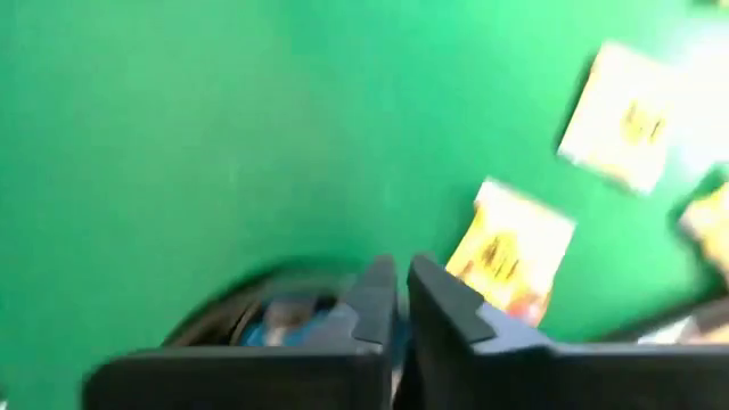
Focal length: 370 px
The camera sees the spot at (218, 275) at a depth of 242 millimetres.
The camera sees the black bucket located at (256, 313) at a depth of 233 millimetres.
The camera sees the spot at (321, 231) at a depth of 251 millimetres.
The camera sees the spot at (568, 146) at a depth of 273 millimetres.
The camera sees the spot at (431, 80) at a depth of 262 millimetres.
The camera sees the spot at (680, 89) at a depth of 289 millimetres.
